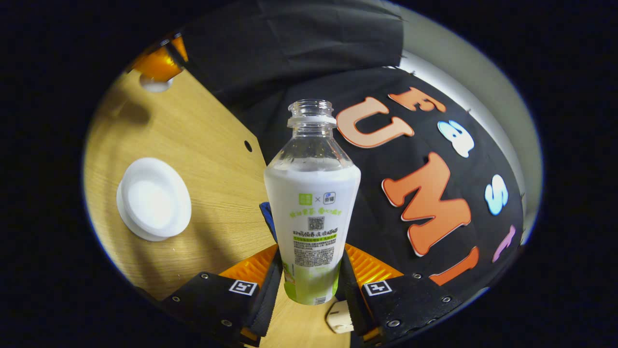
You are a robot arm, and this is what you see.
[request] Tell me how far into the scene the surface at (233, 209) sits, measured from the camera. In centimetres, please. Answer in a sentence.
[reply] The surface at (233, 209) appears at a camera distance of 32.9 centimetres.
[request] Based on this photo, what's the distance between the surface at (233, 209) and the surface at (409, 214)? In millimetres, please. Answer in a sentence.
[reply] Measured in 3D, the distance from the surface at (233, 209) to the surface at (409, 214) is 538 millimetres.
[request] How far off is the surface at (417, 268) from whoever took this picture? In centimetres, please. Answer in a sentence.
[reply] Seen from the camera, the surface at (417, 268) lies at a depth of 36.2 centimetres.
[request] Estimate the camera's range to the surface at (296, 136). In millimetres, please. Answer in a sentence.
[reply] From the viewpoint of this photo, the surface at (296, 136) is 92 millimetres away.
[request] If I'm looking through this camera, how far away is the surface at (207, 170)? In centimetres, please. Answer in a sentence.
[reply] The range from the camera to the surface at (207, 170) is 30.6 centimetres.
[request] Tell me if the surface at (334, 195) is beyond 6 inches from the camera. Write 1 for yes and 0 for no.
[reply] 0
